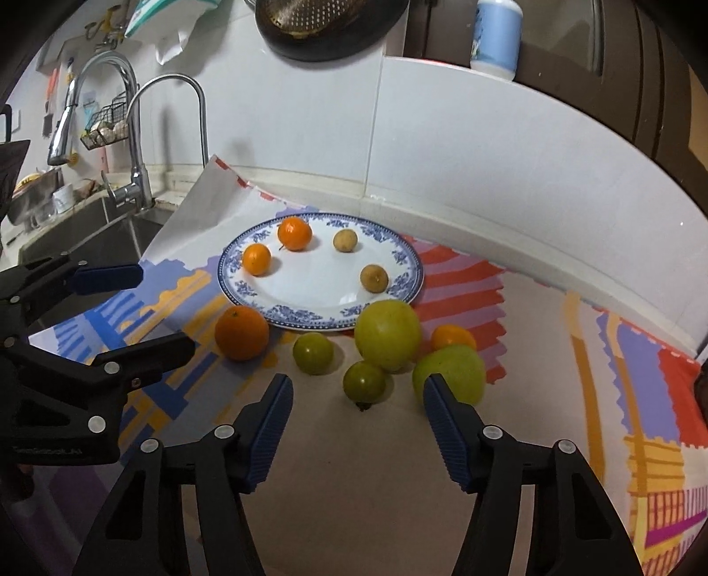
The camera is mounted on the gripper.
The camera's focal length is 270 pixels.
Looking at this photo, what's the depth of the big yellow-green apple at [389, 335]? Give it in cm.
17.5 centimeters
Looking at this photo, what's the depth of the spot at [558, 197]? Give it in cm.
24.7 centimeters
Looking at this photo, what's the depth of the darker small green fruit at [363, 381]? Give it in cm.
16.5 centimeters
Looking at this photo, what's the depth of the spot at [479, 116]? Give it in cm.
23.5 centimeters
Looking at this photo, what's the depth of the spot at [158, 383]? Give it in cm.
15.9 centimeters
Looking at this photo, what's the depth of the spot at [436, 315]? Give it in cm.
25.1 centimeters
